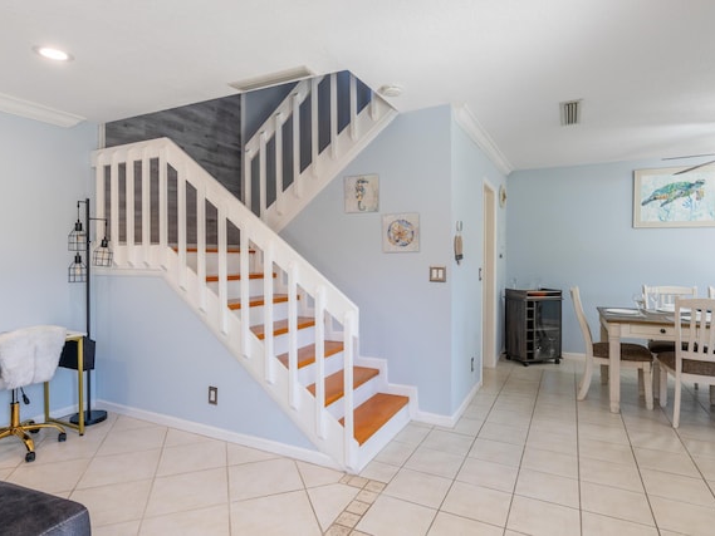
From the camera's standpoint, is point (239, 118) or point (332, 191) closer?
point (332, 191)

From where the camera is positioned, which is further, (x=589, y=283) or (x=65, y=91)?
(x=589, y=283)

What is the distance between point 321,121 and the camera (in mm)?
4110

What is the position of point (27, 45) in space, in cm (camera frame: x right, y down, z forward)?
(-170, -114, 217)

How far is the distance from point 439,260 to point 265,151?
6.79 feet

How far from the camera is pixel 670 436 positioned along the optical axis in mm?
2946

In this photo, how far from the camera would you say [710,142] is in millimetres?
4029

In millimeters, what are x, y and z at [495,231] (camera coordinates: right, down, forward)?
(1559, -411, 4747)

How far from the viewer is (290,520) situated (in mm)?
2014

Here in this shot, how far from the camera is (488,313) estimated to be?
4.79 meters

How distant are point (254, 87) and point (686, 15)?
90.3 inches

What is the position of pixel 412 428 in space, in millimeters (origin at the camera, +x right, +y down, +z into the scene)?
(407, 1182, 3097)

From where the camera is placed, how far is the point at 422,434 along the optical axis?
299 centimetres

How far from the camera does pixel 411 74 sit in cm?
252

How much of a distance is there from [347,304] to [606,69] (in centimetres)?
206

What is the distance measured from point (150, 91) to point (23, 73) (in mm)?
673

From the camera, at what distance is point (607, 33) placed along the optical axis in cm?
205

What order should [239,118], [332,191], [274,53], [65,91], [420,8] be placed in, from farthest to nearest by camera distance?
[239,118]
[332,191]
[65,91]
[274,53]
[420,8]

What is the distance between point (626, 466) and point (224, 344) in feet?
8.59

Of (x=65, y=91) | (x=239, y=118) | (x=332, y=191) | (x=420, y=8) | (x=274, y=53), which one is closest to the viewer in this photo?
(x=420, y=8)

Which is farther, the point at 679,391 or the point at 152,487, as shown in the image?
the point at 679,391

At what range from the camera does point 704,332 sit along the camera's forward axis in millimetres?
2994

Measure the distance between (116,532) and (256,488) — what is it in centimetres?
67
